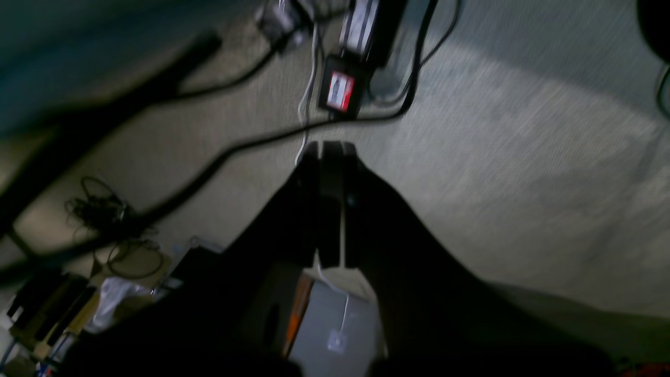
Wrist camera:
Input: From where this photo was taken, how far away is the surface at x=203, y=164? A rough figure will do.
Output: 1.16 m
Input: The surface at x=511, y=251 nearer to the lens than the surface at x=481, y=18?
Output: Nope
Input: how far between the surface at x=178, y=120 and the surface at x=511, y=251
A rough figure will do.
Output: 1.24 m
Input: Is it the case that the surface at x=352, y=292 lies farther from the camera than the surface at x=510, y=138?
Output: Yep
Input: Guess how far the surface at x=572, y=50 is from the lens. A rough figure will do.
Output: 0.53 m
